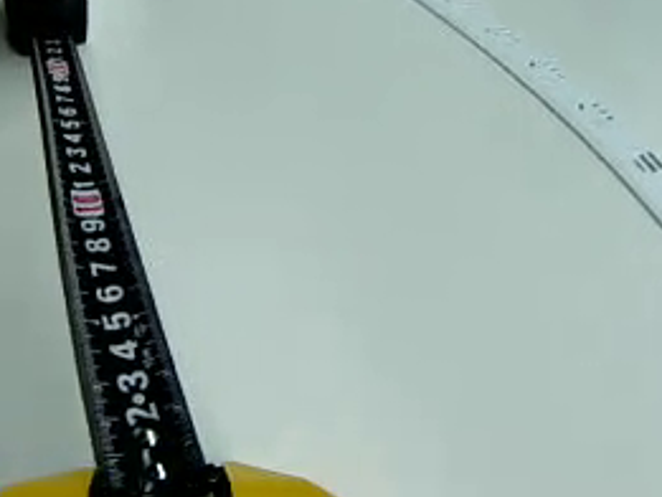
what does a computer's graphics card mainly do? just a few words renders images for the display
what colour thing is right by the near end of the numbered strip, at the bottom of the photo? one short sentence there's a yellow thing next to the near end of the strip.
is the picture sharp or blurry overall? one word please blurry
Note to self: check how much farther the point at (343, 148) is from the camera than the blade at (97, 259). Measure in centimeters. 6.7 centimeters.
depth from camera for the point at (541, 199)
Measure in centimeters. 22.0 centimeters.
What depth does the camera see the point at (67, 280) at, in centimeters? 14.6 centimeters.
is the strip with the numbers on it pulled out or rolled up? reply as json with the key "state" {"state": "pulled out"}
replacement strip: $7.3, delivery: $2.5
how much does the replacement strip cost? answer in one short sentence the replacement strip costs $7.3.
